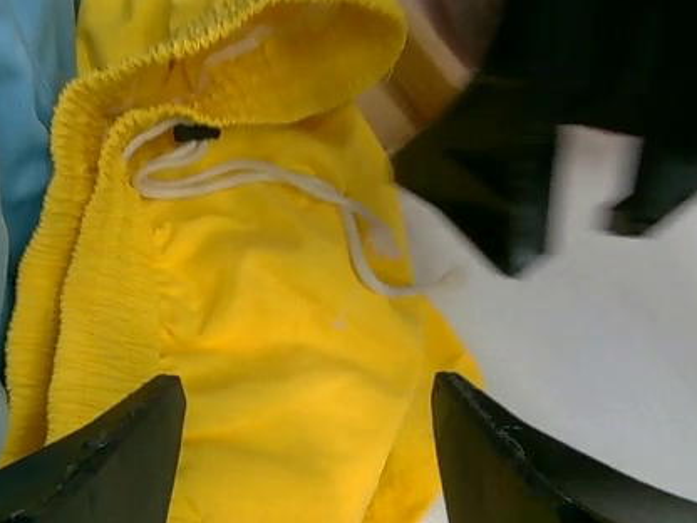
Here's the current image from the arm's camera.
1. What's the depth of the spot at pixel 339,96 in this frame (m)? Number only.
0.346
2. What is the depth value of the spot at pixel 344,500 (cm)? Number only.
30.0
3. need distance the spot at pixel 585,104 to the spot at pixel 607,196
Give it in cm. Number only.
31.2
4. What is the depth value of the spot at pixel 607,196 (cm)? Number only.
47.7
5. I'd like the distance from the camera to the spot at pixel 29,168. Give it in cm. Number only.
26.3
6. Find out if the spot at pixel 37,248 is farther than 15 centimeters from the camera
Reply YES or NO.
YES
